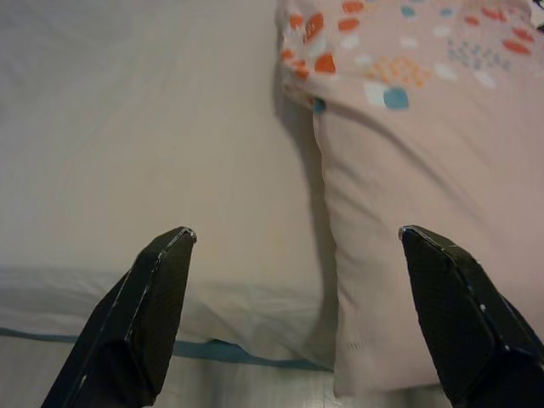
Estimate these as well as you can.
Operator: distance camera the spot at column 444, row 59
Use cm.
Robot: 36.0
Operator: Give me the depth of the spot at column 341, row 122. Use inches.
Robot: 13.5
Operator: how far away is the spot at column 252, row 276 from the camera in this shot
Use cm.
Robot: 39.6
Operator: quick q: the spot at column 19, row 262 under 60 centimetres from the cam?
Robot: Yes.
